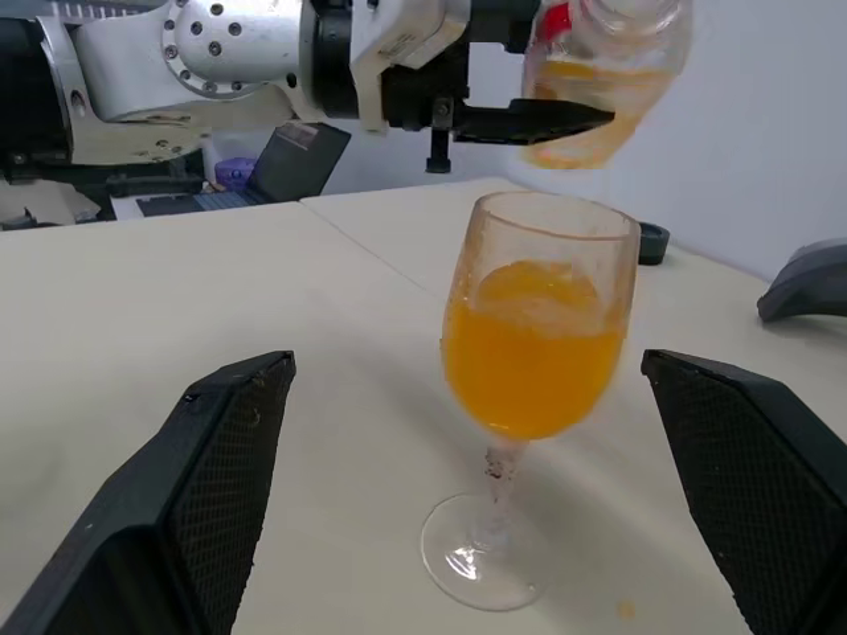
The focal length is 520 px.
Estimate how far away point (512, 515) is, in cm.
28.4
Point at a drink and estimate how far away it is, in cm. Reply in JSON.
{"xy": [531, 344], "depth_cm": 17.9}
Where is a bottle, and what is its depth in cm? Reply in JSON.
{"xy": [601, 53], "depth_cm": 21.1}
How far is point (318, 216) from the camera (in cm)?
68.4
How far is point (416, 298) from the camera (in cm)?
50.0
